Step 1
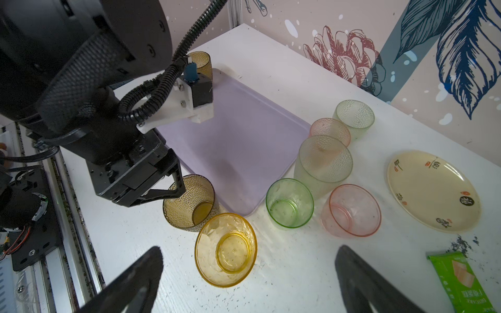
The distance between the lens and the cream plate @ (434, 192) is 34 centimetres.
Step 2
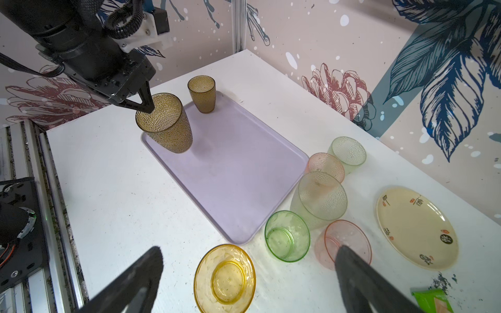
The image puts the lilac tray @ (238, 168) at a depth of 43 centimetres.
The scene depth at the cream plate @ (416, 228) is 37 centimetres.
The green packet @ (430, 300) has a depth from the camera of 29 centimetres.
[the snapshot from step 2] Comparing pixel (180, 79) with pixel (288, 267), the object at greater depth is pixel (180, 79).
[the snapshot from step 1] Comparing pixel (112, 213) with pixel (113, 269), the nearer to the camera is pixel (113, 269).
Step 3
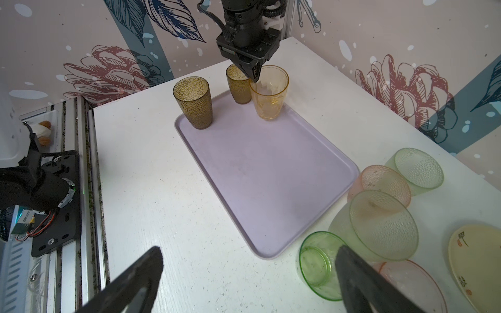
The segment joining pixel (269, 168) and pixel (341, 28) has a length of 46 centimetres.
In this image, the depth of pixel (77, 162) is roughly 40 centimetres.
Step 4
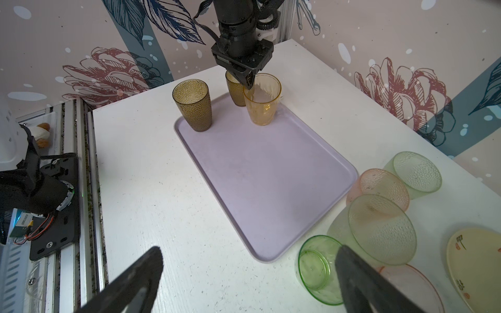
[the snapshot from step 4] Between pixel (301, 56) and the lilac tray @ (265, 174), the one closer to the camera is the lilac tray @ (265, 174).
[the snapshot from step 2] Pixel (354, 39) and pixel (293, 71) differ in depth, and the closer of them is pixel (354, 39).
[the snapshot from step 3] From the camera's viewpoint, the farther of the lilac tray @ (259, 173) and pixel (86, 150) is pixel (86, 150).
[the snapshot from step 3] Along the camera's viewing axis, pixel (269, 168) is 38 centimetres out.
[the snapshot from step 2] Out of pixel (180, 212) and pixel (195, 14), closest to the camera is pixel (180, 212).
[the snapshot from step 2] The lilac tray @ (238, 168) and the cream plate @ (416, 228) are 40 centimetres apart.
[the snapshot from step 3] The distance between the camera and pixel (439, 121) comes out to 40 centimetres.
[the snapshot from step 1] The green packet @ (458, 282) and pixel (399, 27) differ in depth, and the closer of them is the green packet @ (458, 282).
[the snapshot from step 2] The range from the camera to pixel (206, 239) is 35 centimetres.
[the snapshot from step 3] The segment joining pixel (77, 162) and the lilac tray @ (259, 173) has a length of 42 centimetres.
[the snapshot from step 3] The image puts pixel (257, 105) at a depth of 41 centimetres.
